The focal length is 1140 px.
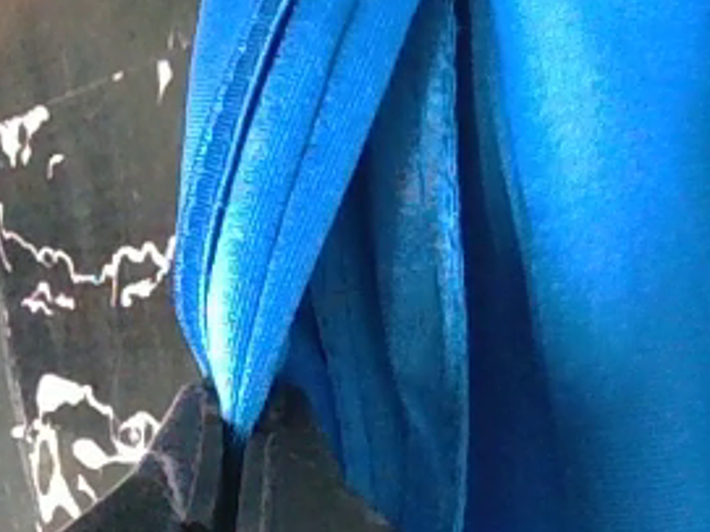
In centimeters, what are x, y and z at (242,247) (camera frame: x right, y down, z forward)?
(-1.3, -0.2, 13.3)

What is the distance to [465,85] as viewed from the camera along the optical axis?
0.468 ft

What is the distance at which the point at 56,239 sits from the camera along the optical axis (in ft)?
0.87

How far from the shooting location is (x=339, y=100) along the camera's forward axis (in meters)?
0.13

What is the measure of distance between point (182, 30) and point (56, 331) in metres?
0.10

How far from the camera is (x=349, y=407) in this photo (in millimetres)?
145

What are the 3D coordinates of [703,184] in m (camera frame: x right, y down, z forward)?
(0.037, -0.009, 0.122)

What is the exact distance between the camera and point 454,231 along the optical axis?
0.14 meters

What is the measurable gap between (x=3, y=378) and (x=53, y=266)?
5.0 cm

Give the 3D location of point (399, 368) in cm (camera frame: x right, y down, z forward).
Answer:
(0.5, 1.3, 14.6)

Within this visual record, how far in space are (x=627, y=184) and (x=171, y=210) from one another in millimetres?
121

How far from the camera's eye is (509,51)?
0.13 m

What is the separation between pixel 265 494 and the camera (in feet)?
0.33

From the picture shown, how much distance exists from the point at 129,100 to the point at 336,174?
4.30 inches

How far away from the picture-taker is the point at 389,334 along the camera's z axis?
0.15 m

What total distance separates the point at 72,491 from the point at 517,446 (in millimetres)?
171

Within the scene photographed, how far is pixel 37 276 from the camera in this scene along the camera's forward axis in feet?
0.91
